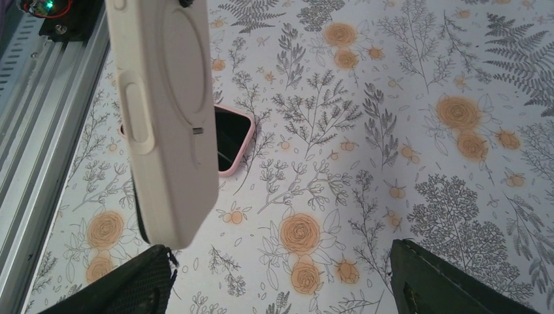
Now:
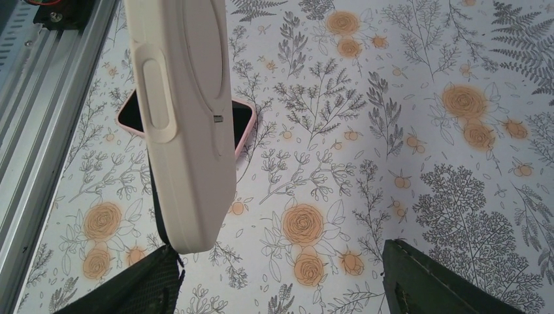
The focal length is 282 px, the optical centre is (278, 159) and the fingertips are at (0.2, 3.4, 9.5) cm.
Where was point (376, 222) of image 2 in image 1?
[371, 232]
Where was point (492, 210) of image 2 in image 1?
[484, 220]
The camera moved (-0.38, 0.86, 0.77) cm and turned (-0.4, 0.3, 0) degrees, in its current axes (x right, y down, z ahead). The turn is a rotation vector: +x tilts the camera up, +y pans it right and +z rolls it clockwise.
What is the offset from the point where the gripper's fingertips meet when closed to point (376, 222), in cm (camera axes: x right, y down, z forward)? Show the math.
Same point in image 1: (371, 232)
Lens distortion: small
With the camera's turn undone = (371, 232) rotated by (0.4, -0.3, 0) degrees = (369, 230)
Shift in y = 230 − 222 = 8 px, too small to triangulate
Depth ≈ 26.2 cm
Right of the camera = (x − centre x) × depth / focal length = (376 − 278) × 26.2 / 282 = 9.1 cm
Down from the camera = (y − centre y) × depth / focal length = (222 − 159) × 26.2 / 282 = 5.9 cm
From the fingertips = (right, down, depth) − fingertips = (9.1, 5.9, 26.2) − (0.2, 3.4, 9.5) = (8.9, 2.5, 16.7) cm
Would the fingertips close on that exact spot? no
